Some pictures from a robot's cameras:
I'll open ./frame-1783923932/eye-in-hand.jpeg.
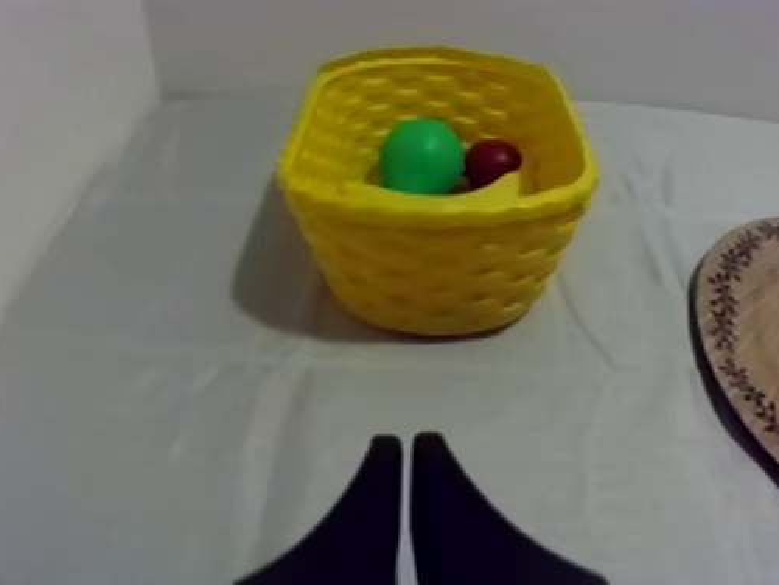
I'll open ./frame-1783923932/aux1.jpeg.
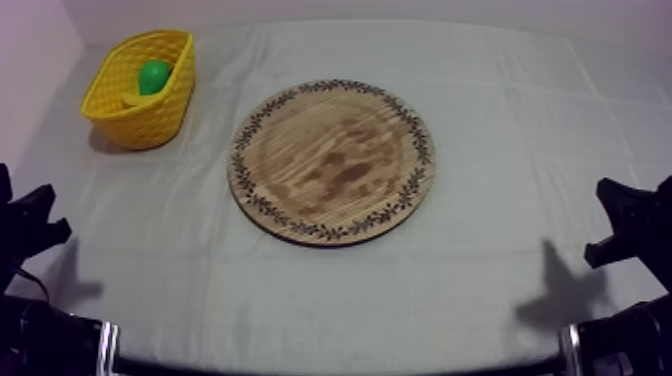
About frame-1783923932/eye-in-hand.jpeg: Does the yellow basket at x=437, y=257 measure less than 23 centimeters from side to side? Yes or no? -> yes
